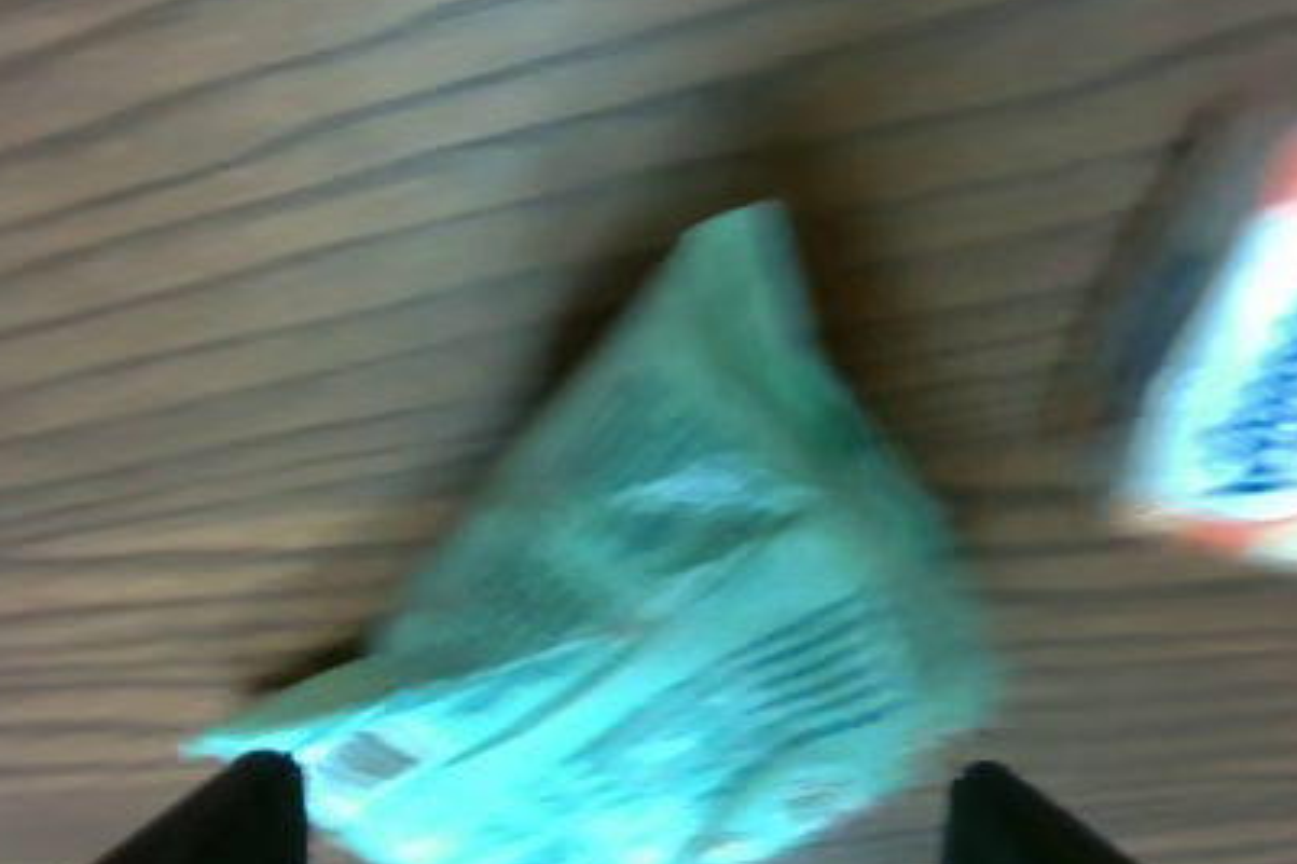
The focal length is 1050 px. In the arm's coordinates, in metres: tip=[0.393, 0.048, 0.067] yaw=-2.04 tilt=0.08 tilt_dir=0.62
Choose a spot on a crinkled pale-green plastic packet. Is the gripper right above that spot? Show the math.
Crinkled pale-green plastic packet: at (677, 668)
Going straight down, the gripper lands at: (655, 602)
Error right in the picture ≈ 0.003 m
Error up in the picture ≈ -0.008 m
Picture right, in the arm's axes = (cos(yaw), sin(yaw)) = (cos(-2.04), sin(-2.04)) = (-0.452, -0.892)
Picture up, in the arm's axes = (-sin(yaw), cos(yaw)) = (0.892, -0.452)
Move = error right × picture right + error up × picture up = 0.003 × (-0.452, -0.892) + (-0.008) × (0.892, -0.452) = (-0.008, 0.001) m
Target = tip + move = (0.393, 0.048) + (-0.008, 0.001) = (0.385, 0.049) m
Distance to move = √((-0.008)² + 0.001²) = 0.008 m
Lined up (within 0.02 m)? 0.008 < 0.02, so yes
